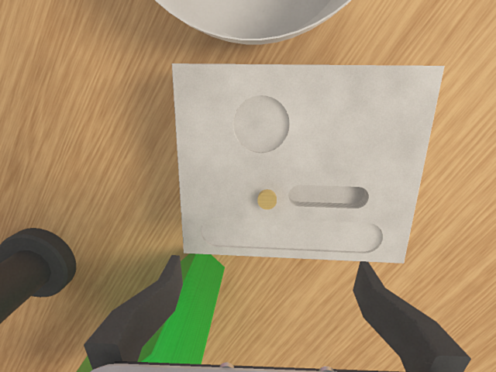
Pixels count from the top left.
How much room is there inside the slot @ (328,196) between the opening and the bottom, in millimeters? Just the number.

11

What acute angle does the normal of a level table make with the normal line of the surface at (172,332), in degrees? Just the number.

90

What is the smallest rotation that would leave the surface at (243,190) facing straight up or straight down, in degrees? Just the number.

0

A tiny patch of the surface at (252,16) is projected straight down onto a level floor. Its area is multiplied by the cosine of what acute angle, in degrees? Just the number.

0

